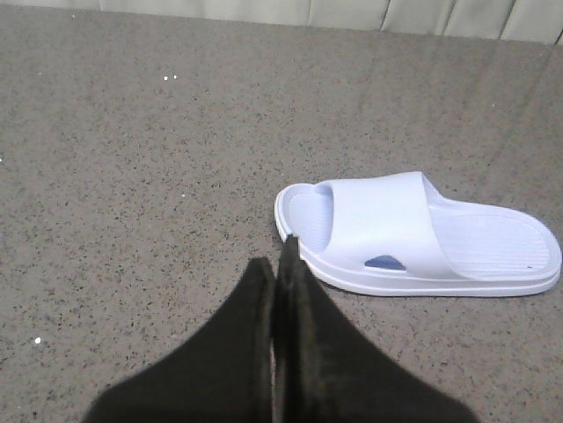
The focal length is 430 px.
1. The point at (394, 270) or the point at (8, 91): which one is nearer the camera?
point at (394, 270)
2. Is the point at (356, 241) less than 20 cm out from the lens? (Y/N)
N.
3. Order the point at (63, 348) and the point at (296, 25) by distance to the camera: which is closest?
point at (63, 348)
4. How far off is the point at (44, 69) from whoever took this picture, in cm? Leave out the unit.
53.9
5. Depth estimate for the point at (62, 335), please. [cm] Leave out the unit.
30.0
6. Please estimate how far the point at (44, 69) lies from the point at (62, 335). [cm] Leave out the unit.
37.4
